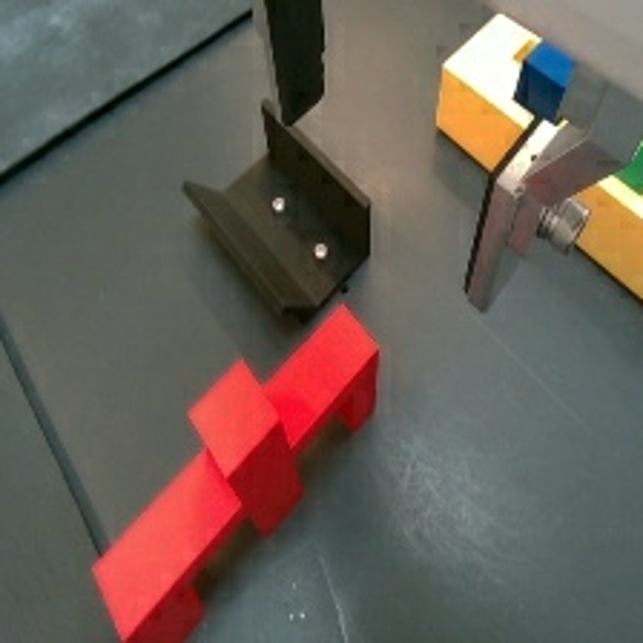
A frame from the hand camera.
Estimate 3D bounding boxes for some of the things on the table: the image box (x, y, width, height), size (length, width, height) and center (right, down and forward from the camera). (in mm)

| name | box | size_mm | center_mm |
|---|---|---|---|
| red block | [189, 362, 112, 172] | [33, 30, 100] | [-34, 51, 249] |
| black metal bracket | [184, 100, 186, 216] | [120, 88, 46] | [-35, -68, 344] |

